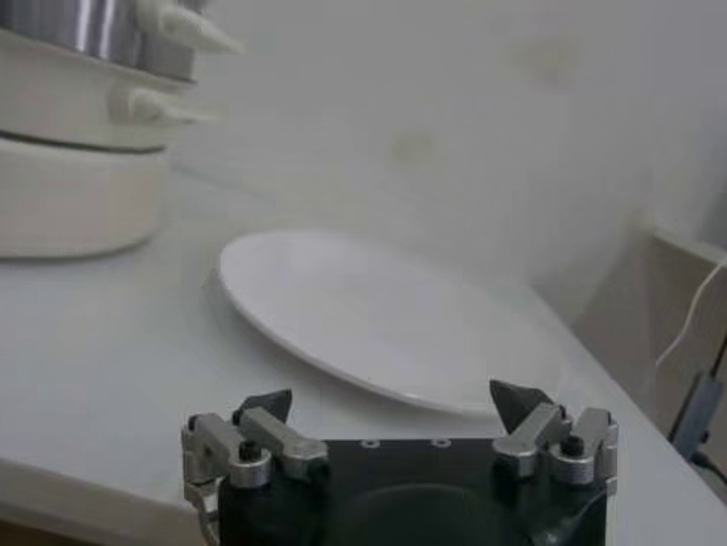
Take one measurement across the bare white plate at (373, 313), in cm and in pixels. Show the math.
Actual size: about 29.1 cm
Opposite edges: (221, 254), (556, 391)
Size in the image = sqrt((556 - 221)^2 + (391 - 254)^2) = 362 px
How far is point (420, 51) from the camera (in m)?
0.70
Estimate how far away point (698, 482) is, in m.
0.37
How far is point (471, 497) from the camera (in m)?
0.14
